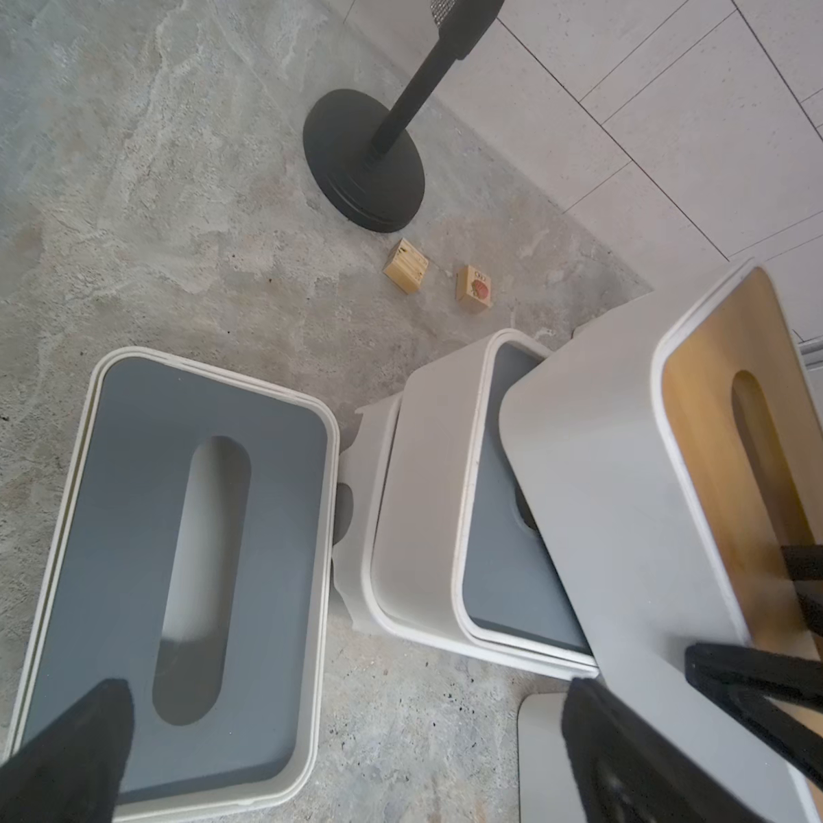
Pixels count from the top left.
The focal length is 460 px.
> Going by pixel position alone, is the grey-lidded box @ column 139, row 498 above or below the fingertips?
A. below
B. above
B. above
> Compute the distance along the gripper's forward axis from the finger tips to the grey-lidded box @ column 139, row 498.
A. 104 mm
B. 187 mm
A. 104 mm
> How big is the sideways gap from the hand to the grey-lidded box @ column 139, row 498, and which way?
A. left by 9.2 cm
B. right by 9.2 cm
A. left by 9.2 cm
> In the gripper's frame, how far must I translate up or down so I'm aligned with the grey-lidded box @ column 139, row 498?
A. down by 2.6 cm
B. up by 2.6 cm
A. down by 2.6 cm
